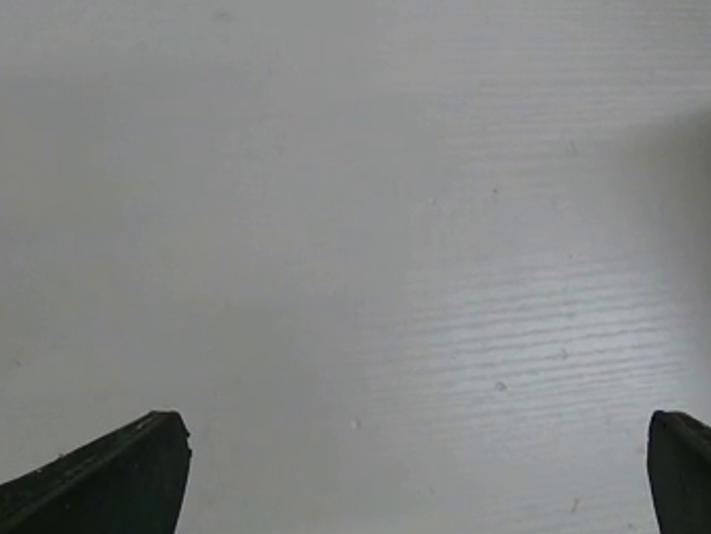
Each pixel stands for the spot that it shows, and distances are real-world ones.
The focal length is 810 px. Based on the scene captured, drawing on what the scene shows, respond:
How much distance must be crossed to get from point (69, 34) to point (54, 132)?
3.7 centimetres

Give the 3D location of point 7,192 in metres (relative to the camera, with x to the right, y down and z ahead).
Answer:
(-0.111, -0.023, 0.275)

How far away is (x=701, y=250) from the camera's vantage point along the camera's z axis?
274 millimetres

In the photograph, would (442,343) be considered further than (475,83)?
No

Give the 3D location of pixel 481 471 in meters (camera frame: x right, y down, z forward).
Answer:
(0.040, 0.065, 0.248)

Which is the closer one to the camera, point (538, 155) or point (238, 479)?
point (238, 479)

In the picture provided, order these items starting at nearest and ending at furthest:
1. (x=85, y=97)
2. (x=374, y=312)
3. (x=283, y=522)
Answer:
(x=283, y=522) < (x=374, y=312) < (x=85, y=97)

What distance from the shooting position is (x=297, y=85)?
0.290m

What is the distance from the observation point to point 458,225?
275mm

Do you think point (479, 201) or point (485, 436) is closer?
point (485, 436)

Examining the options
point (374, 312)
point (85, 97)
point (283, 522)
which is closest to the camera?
point (283, 522)

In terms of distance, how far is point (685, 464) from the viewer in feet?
0.388

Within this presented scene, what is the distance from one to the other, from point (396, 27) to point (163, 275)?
0.121 metres

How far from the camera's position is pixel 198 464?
248mm

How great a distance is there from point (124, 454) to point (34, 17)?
0.715ft

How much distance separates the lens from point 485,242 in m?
0.273

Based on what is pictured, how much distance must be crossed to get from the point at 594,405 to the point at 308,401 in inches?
3.67

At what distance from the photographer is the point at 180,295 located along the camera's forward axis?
26.5cm

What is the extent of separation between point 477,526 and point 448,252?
0.296ft

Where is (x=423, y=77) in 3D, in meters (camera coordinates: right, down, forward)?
(0.025, -0.067, 0.292)

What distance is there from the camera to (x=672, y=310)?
0.267 metres

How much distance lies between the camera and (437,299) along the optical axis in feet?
0.873

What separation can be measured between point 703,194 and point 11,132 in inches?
9.34
